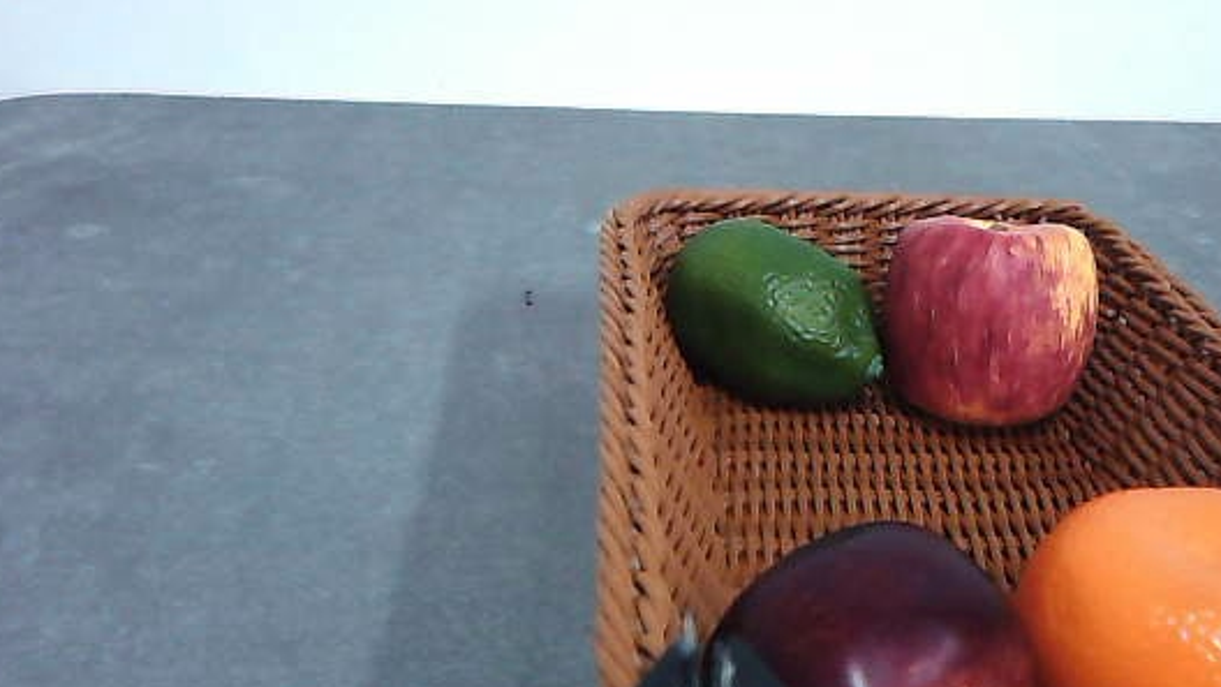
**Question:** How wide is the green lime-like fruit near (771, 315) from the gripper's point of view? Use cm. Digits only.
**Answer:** 5.8

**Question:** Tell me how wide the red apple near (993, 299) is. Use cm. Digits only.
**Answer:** 6.7

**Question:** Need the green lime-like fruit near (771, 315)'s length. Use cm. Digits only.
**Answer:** 8.1

